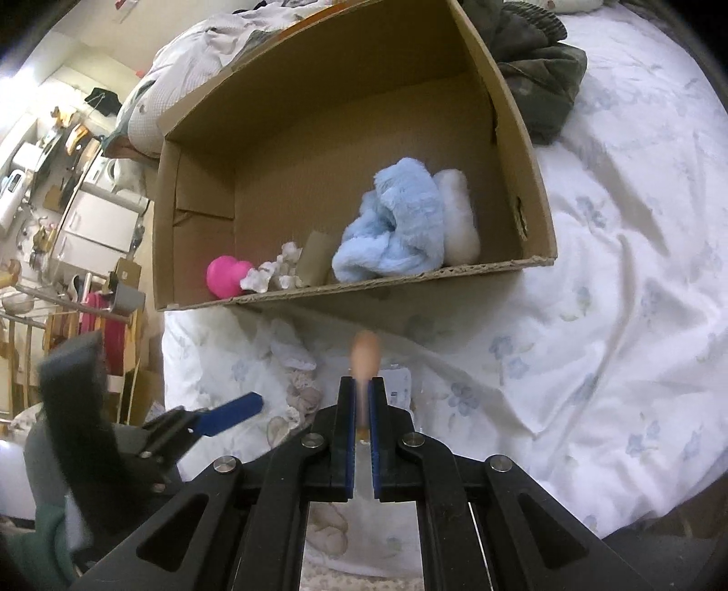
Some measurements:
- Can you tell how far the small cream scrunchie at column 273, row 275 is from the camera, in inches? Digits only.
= 9
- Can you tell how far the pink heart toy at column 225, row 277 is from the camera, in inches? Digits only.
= 10
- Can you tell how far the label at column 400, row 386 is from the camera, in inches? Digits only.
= 7
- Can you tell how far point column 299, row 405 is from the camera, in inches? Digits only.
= 8
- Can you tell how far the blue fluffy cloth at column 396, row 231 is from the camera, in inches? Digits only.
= 6
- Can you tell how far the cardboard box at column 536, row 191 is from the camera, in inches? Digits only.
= 3
